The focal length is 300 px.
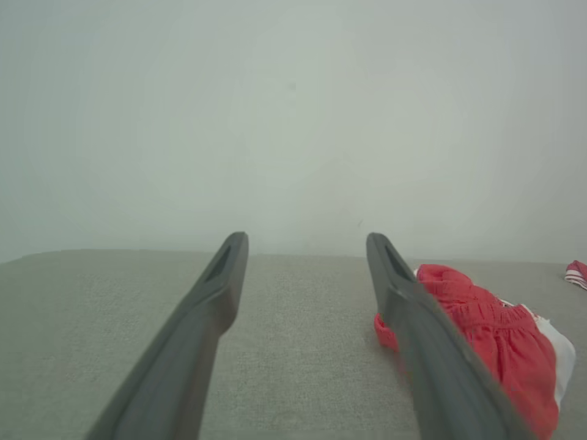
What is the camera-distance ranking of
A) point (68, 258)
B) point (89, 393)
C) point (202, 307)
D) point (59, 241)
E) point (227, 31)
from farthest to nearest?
point (59, 241) → point (227, 31) → point (68, 258) → point (89, 393) → point (202, 307)

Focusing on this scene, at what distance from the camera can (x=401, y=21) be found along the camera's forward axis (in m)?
0.52

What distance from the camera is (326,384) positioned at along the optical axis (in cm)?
24.0

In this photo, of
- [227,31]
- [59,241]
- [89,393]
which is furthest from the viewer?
[59,241]

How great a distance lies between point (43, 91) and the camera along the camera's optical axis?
483 mm

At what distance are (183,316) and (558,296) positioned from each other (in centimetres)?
55.5

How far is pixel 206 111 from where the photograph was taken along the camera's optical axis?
0.53 metres

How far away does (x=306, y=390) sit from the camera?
0.23 meters

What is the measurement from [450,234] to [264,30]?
0.57 m

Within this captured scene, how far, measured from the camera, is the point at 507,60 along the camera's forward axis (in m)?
0.56

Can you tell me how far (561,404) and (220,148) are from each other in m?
0.57

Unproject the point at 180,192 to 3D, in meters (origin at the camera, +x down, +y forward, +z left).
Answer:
(-0.053, 0.568, 0.216)

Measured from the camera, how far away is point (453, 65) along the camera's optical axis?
553mm

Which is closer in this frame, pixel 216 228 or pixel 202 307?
pixel 202 307

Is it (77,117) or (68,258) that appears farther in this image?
(77,117)

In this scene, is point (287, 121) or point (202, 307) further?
point (287, 121)

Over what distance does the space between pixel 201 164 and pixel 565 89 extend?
2.490 ft

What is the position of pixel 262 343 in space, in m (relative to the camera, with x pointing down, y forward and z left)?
(0.117, 0.275, 0.030)

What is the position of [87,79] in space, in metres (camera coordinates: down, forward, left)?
(-0.232, 0.487, 0.340)

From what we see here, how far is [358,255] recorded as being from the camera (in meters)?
0.66

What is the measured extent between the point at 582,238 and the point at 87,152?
3.788 ft

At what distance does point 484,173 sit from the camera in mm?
635

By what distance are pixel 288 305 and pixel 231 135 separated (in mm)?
348
